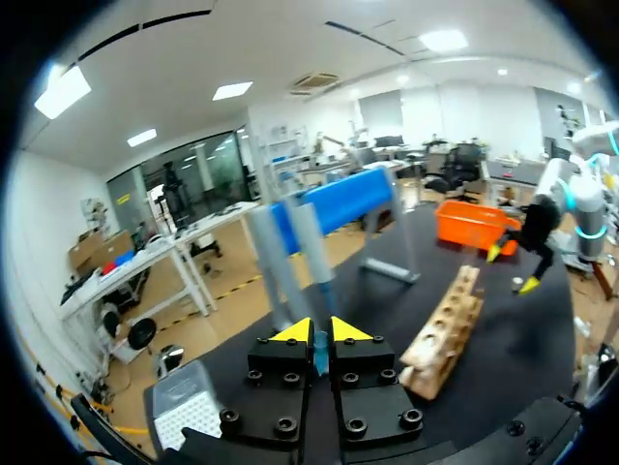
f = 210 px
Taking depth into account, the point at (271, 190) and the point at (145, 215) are 353cm apart.
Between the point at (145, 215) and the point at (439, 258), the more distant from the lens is the point at (145, 215).
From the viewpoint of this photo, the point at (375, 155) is 239cm away.
